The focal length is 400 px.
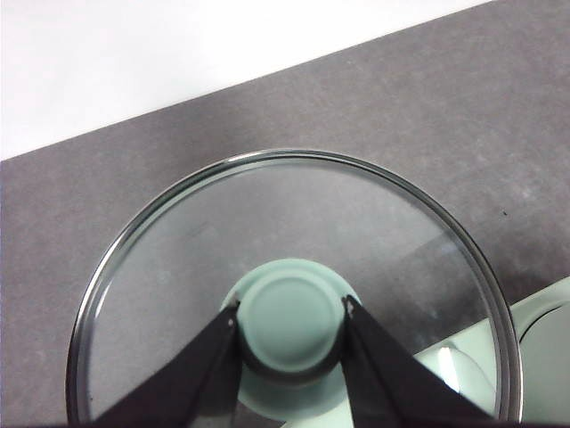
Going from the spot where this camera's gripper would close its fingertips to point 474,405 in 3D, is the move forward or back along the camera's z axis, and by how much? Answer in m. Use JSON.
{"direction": "back", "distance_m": 0.053}

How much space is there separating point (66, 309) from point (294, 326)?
367mm

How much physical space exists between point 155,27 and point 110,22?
1.65 inches

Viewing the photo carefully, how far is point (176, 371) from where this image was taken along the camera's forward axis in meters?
0.08

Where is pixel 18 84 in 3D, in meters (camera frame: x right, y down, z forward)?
(-0.265, -0.126, 0.393)

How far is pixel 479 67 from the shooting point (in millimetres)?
543

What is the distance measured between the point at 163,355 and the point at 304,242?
0.17 metres

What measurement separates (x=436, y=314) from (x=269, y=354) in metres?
0.33

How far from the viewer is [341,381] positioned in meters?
0.11

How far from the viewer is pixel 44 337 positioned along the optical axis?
0.38 meters

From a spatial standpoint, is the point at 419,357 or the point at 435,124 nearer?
the point at 419,357

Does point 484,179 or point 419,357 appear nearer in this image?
point 419,357

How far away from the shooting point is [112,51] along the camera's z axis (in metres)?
0.41

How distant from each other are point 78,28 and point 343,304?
0.39m

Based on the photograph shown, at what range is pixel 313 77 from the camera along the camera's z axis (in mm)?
531

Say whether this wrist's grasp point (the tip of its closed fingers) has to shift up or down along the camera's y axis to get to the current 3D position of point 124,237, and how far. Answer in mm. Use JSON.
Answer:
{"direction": "up", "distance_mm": 20}

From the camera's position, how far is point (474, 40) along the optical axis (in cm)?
56.5

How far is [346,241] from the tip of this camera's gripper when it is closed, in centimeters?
29.8

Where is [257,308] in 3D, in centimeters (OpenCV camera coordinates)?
(-0.9, 2.5, 10.6)

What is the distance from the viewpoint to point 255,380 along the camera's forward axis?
0.357 feet

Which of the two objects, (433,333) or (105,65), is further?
(105,65)

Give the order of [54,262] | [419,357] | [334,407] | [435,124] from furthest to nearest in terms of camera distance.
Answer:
[435,124] > [54,262] > [419,357] > [334,407]

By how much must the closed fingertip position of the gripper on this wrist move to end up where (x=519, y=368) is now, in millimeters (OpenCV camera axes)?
(84, 28, 28)

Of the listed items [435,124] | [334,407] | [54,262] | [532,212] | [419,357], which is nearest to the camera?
[334,407]

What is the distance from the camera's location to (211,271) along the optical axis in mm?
358

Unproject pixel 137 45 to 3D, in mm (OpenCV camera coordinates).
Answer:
(-157, -172, 415)

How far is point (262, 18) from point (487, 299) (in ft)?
1.32
